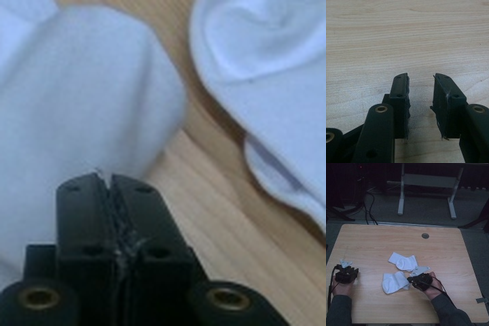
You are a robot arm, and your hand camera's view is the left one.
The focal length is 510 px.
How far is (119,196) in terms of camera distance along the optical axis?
10.1cm

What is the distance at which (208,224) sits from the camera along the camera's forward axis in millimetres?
169

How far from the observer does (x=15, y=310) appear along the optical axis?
0.214 feet

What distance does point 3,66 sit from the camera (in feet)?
0.528

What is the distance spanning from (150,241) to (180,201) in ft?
0.287

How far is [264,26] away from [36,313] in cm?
16.2

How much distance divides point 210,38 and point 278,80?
0.029 metres

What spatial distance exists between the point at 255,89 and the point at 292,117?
0.58 inches

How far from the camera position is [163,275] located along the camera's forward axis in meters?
0.077

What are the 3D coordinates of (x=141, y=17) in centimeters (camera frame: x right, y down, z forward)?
(-1.0, -5.7, 20.3)

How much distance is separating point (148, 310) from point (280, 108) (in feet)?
0.372

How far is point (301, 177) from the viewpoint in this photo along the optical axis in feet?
0.549

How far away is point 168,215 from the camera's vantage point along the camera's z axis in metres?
0.092

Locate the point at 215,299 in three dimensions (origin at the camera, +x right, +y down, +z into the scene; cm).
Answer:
(0.7, 2.0, 7.5)

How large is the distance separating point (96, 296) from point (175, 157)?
4.07 inches

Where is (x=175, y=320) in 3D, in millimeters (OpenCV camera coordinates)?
(2, 24, 78)

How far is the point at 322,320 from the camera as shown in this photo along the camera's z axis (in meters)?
0.164

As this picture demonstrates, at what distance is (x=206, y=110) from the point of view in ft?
0.623
